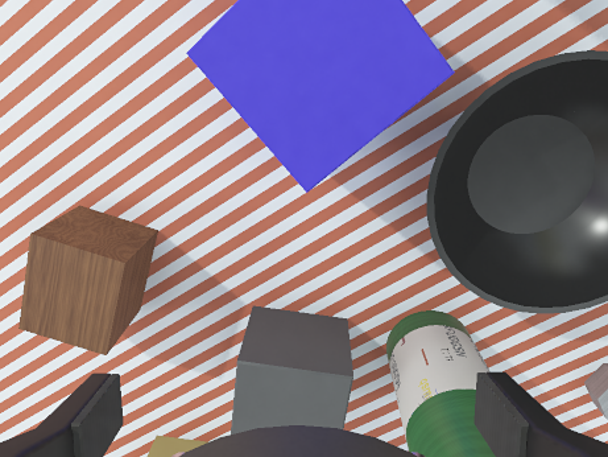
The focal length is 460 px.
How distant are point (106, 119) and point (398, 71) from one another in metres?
0.145

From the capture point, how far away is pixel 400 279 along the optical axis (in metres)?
0.243

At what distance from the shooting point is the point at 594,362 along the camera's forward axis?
0.255 metres

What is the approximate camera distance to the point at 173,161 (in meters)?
0.227

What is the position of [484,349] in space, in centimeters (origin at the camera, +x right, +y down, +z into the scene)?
(9.7, 6.5, 25.5)

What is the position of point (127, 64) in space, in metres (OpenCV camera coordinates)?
(-0.083, -0.077, 0.212)

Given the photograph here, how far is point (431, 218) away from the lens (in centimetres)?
19.4

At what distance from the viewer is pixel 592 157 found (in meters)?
0.216

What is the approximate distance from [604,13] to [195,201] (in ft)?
0.654

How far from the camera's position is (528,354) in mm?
255

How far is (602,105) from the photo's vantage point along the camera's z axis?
20.0cm

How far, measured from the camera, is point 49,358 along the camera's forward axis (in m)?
0.268

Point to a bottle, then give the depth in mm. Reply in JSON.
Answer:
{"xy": [446, 414], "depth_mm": 179}

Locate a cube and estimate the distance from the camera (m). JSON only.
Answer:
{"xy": [292, 371], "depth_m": 0.203}

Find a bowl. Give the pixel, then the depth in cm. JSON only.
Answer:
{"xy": [570, 181], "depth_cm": 21.9}

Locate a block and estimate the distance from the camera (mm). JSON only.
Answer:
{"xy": [321, 53], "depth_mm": 150}
